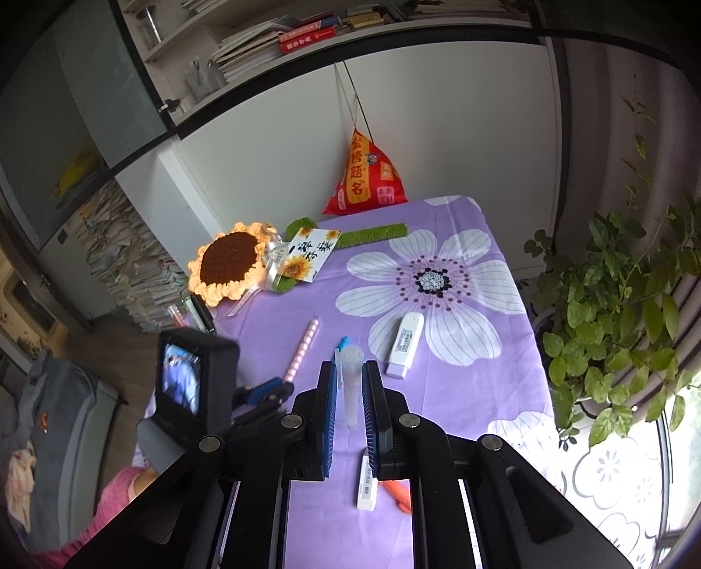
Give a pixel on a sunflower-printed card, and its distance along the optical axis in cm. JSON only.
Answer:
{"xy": [308, 256], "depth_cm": 42.6}

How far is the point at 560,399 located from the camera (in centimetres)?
36.2

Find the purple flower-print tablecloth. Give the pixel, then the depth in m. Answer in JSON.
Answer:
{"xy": [456, 394], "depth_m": 0.242}

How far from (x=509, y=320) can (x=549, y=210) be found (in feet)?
2.143

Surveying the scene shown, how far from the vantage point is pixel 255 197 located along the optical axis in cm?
71.5

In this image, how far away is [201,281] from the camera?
0.457 m

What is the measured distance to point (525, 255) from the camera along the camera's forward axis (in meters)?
0.783

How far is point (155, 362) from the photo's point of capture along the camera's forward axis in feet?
4.047

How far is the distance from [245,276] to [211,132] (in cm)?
46.3

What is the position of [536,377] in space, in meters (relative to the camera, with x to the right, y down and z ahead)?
(0.191, 0.080, 0.218)

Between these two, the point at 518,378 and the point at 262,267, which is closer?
the point at 518,378

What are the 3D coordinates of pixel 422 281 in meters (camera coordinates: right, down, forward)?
(0.099, -0.024, 0.354)

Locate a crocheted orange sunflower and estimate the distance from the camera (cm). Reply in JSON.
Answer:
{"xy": [228, 262], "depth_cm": 43.6}

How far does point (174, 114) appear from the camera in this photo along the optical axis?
0.526 meters

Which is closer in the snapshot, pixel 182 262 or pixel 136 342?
pixel 182 262

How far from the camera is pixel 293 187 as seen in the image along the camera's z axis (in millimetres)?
687

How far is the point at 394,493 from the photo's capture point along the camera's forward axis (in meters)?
0.193

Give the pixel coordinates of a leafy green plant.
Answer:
[614,306]

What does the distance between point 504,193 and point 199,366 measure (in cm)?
80.0

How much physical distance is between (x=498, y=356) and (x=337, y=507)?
0.224 m

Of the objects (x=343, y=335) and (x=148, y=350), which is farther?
(x=148, y=350)
